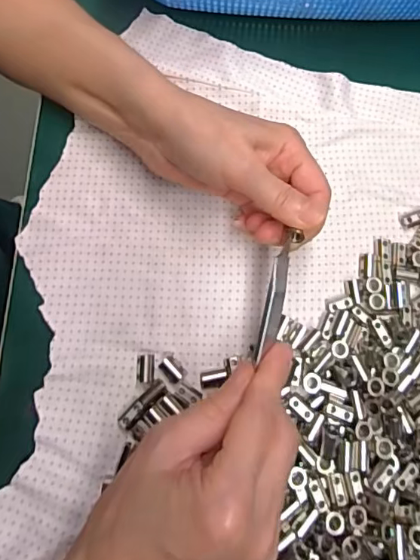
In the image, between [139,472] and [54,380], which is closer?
[139,472]

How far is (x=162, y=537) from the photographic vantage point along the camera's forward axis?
22.8cm

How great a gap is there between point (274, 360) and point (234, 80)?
0.185 m

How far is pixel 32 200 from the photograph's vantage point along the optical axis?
322 mm

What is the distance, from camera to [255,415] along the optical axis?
9.37 inches

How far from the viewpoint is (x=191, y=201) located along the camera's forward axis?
0.320 meters

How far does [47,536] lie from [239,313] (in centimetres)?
14.4

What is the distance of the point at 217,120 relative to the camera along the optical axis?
245mm

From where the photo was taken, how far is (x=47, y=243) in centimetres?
31.9

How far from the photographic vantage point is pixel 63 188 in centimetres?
32.2

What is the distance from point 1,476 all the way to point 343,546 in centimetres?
18.0

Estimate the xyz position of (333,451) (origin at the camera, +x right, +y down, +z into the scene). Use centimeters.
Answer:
(6.8, 8.5, 29.6)

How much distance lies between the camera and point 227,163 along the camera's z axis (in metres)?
0.246

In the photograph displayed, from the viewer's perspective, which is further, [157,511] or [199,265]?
[199,265]

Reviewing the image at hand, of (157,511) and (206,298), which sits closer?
(157,511)

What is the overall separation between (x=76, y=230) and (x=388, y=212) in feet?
0.660

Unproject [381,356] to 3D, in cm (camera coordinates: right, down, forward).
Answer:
(10.1, 4.0, 30.4)

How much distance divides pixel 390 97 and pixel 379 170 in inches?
2.25

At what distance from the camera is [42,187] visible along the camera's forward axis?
0.322 metres

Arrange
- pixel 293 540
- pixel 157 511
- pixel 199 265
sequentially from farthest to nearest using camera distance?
1. pixel 199 265
2. pixel 293 540
3. pixel 157 511

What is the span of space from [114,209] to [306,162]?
0.129 meters

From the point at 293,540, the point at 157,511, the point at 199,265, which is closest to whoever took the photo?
the point at 157,511

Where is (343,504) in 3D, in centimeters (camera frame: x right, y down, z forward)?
(7.1, 10.7, 29.0)
